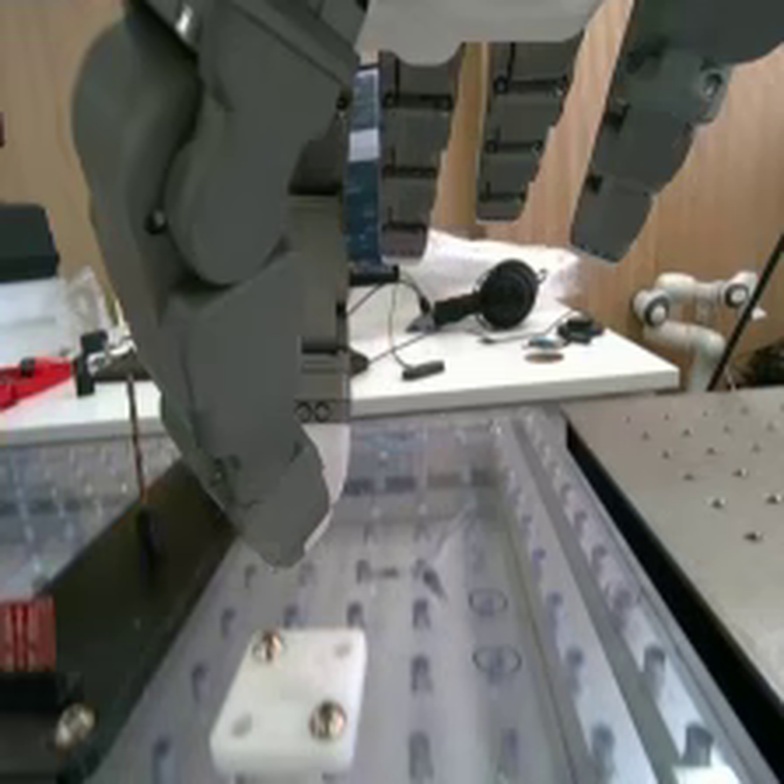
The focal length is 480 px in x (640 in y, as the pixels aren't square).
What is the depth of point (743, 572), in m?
0.178
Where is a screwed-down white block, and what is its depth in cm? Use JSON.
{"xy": [292, 705], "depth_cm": 13.6}
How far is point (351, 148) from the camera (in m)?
0.914
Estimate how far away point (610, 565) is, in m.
0.186
